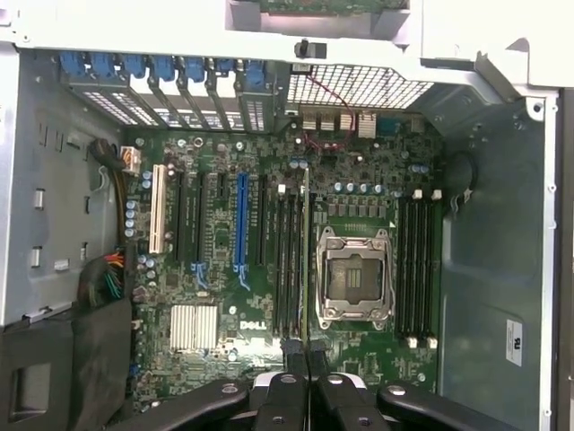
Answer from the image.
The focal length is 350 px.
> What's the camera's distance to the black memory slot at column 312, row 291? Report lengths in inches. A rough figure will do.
14
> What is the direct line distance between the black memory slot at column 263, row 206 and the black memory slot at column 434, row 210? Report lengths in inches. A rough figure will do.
7
